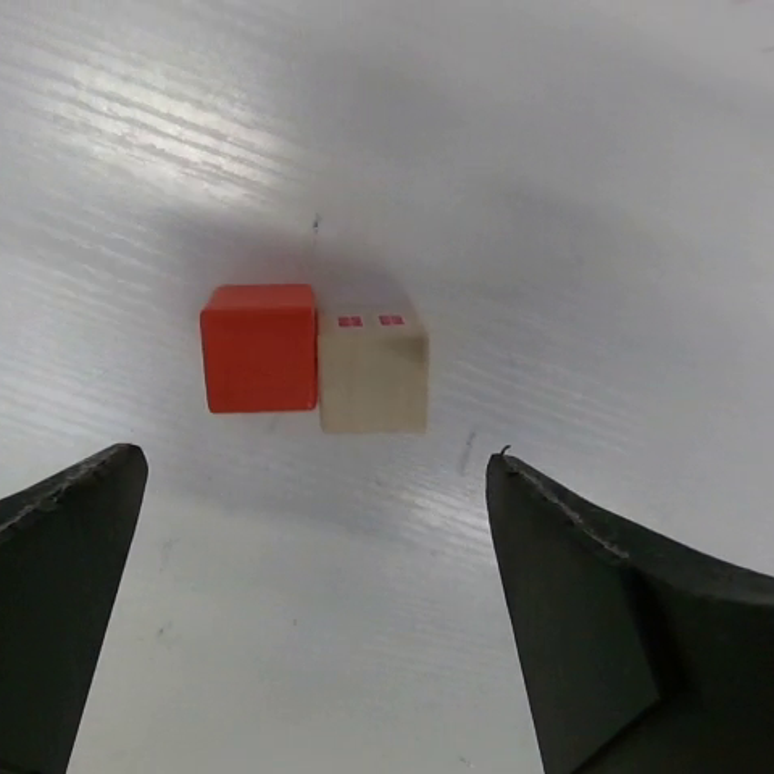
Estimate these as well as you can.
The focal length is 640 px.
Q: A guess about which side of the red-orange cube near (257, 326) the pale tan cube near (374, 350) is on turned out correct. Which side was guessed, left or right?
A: right
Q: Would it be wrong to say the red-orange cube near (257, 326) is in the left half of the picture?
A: no
